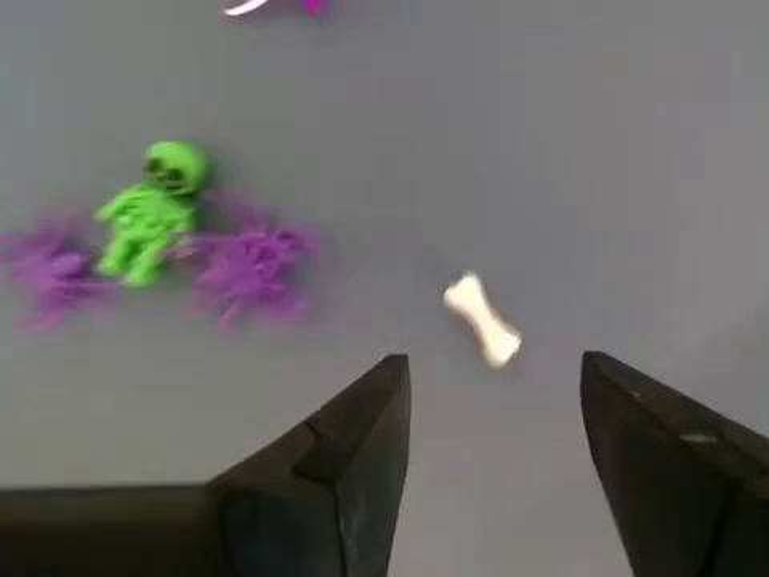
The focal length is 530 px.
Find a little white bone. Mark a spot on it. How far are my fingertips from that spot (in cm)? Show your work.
Where the fingertips would meet: pixel (501, 377), depth ≈ 10.9 cm
Little white bone: pixel (483, 321), depth ≈ 13.6 cm
Forward = object depth - fingertip depth = 13.6 - 10.9 = 2.7 cm
Right of the fingertips ≈ -0.2 cm
Down from the fingertips ≈ -1.0 cm
Distance = √(forward² + right² + down²) = √(2.7² + (-0.2)² + (-1.0)²) = 2.9 cm
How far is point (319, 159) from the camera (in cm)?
12.6
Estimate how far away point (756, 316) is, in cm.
14.7
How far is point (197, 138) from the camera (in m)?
0.122
